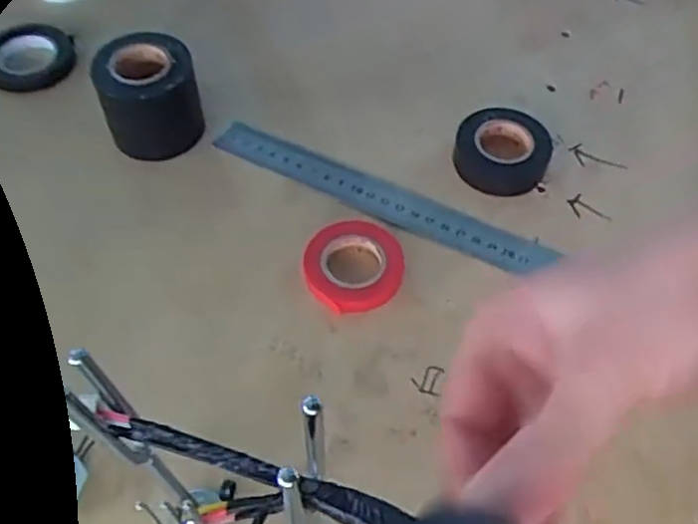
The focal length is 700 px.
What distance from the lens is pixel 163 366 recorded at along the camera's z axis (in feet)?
1.243

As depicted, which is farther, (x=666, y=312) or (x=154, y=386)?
(x=154, y=386)

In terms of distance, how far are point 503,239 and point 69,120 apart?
34.1cm

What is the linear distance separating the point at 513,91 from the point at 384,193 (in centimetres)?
13.4

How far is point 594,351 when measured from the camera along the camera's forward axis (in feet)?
0.632

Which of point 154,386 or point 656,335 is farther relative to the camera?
point 154,386

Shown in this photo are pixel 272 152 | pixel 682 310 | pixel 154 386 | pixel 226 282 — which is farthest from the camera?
pixel 272 152

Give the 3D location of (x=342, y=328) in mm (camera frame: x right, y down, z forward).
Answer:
(-4, 36, 386)

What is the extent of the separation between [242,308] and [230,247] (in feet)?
0.153

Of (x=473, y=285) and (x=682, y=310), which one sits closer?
(x=682, y=310)

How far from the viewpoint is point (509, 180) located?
0.438 metres

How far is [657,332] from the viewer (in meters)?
0.185

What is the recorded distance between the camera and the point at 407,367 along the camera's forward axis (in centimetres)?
37.3

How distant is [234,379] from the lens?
0.376 metres

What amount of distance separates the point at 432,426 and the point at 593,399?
0.174 metres

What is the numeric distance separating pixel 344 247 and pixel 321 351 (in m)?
0.067

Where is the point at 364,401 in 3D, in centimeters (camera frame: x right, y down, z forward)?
(0.8, 7.2, 36.2)

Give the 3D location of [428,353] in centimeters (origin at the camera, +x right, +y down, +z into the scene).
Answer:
(4.3, 4.9, 37.6)

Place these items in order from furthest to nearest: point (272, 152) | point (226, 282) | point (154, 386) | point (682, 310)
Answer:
point (272, 152), point (226, 282), point (154, 386), point (682, 310)

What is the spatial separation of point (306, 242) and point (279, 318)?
0.052m

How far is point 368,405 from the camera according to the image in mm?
361

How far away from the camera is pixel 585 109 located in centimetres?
48.8

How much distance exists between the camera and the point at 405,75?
0.479m
